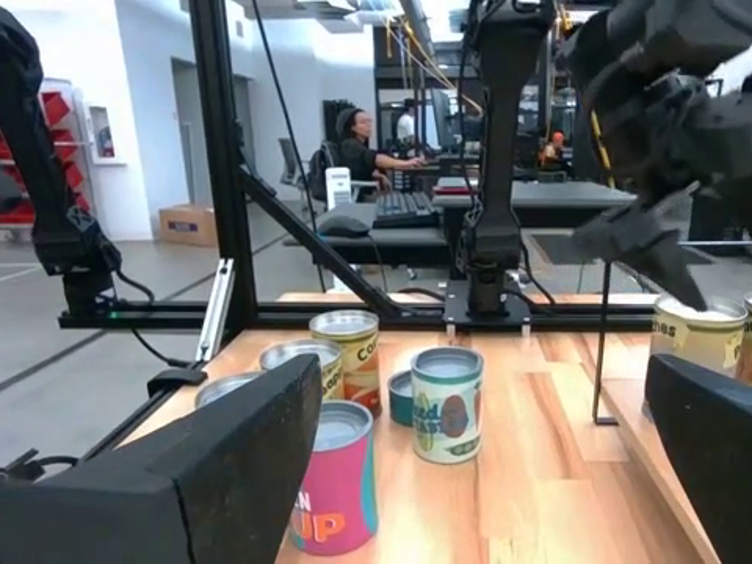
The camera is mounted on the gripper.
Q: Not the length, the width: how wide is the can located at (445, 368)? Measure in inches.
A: Something like 2.2 in.
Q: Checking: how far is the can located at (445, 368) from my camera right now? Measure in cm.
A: 44.6 cm from the camera.
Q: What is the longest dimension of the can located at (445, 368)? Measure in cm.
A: I'd put the can located at (445, 368) at 9.8 cm.
